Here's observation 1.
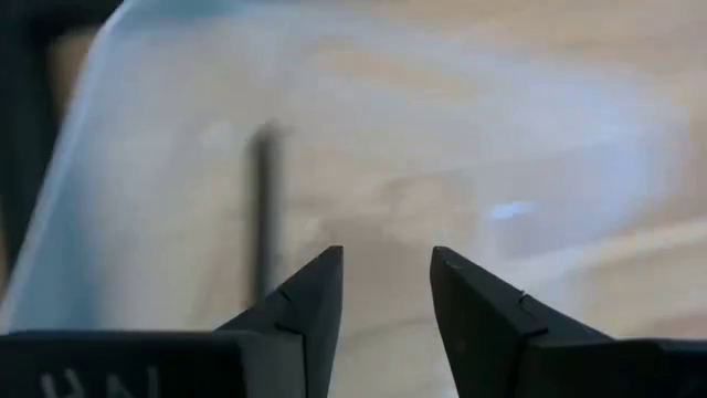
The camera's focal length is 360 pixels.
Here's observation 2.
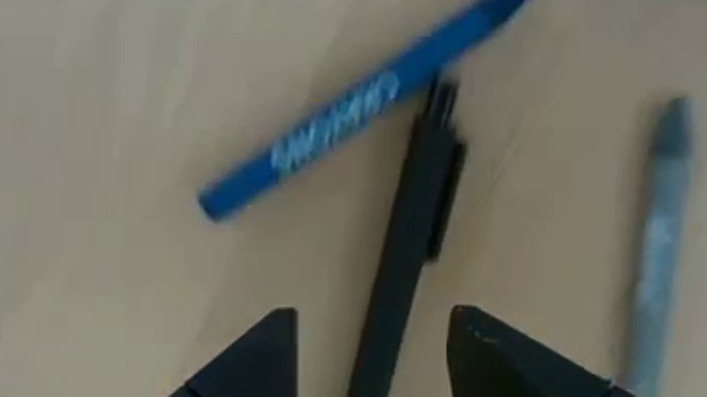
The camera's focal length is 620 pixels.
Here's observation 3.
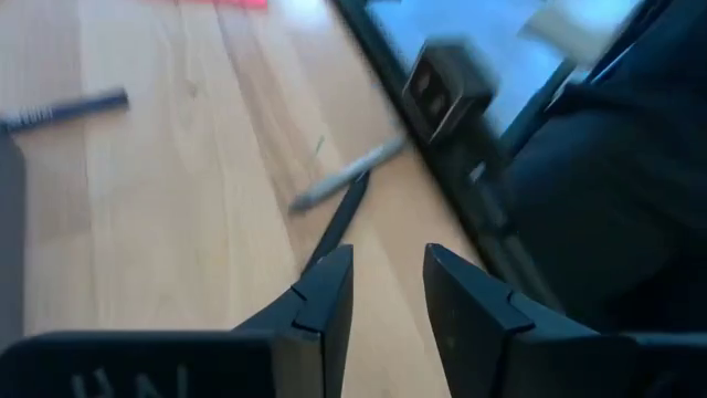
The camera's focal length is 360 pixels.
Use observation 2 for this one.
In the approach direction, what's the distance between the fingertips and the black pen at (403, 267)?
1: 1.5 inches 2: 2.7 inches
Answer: 1
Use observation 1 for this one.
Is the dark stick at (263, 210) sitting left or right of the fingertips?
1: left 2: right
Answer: 1
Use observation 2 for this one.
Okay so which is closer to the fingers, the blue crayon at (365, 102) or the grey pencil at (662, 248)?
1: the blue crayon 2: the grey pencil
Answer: 1
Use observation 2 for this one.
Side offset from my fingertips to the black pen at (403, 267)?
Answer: 0.4 inches to the right.
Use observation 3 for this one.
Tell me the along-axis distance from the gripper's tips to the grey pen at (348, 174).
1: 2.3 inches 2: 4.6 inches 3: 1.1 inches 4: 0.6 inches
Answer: 2
